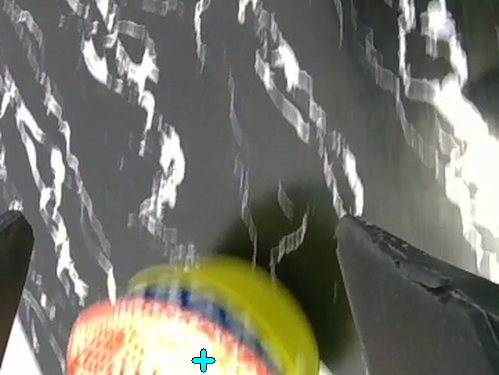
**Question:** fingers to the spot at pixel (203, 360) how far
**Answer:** 10 centimeters, roughly.

